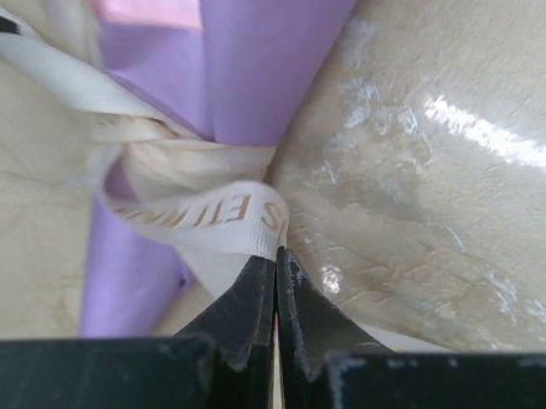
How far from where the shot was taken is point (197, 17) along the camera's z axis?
0.151 meters

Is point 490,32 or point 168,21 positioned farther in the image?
point 490,32

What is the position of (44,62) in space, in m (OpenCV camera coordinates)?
(-0.080, -0.049, 0.170)

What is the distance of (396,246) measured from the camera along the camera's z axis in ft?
0.667

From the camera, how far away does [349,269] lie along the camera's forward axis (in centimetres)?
21.0

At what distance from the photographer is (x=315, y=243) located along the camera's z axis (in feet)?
0.700

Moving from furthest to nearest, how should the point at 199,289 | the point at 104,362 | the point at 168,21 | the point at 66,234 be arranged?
the point at 66,234, the point at 199,289, the point at 168,21, the point at 104,362

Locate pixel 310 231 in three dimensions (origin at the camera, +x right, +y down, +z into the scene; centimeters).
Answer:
(1.7, 1.2, 21.4)

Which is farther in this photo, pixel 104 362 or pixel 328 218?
pixel 328 218

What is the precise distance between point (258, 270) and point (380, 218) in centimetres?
9.9

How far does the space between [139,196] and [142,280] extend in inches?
1.46

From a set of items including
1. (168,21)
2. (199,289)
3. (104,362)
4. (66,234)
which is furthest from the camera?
(66,234)

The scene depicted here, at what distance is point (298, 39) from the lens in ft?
0.525

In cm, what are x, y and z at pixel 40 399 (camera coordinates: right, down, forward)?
(-1.5, 1.3, 3.2)

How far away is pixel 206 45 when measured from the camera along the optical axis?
5.89 inches

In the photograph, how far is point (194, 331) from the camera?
0.083m

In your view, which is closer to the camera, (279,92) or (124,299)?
(279,92)

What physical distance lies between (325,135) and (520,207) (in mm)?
83

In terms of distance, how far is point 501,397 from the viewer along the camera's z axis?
1.24 inches

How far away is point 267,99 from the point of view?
16.8cm

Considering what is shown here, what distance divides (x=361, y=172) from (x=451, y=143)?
38 mm

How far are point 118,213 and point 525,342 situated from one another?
6.40 inches
